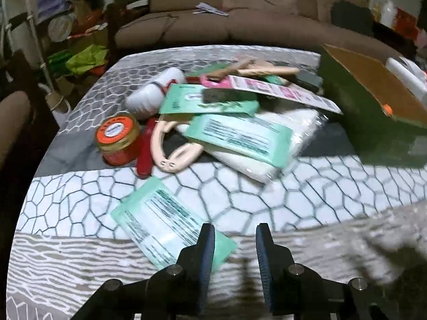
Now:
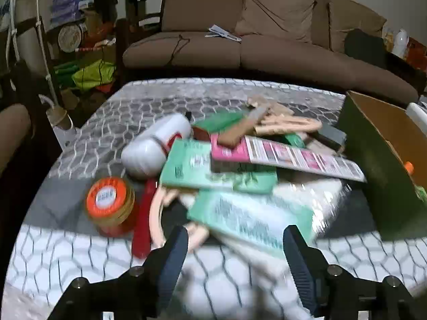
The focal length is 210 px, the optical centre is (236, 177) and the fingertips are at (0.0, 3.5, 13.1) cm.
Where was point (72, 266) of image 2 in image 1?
[81, 196]
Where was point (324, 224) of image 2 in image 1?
[302, 141]
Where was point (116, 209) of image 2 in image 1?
[123, 135]
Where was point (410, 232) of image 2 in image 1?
[389, 157]
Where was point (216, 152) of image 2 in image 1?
[205, 84]
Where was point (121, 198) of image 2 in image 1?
[128, 128]
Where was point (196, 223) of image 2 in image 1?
[191, 142]
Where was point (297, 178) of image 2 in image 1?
[277, 109]
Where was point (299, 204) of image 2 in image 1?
[279, 124]
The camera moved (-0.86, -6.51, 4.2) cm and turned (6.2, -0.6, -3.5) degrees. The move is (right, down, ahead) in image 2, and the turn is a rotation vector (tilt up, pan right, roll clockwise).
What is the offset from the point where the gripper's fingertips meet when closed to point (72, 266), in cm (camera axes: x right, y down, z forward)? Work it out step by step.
In image 1: (81, 196)
Lens distortion: too large to triangulate
Depth ≈ 16.3 cm
Right of the camera ≈ -18.2 cm
Down from the camera ≈ 9.9 cm
Offset = (right, down, depth) − fingertips = (-18.2, 9.9, 16.3) − (0.0, 3.5, 13.1) = (-18.2, 6.4, 3.2) cm
Would the fingertips close on that exact spot? no
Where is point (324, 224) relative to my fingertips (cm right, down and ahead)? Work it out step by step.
In image 1: (302, 141)
Lens distortion: too large to triangulate
Depth ≈ 22.1 cm
Right of the camera ≈ 10.1 cm
Down from the camera ≈ 5.4 cm
Offset = (right, down, depth) − fingertips = (10.1, 5.4, 22.1) − (0.0, 3.5, 13.1) = (10.1, 1.9, 9.0) cm
Would the fingertips close on that exact spot? no
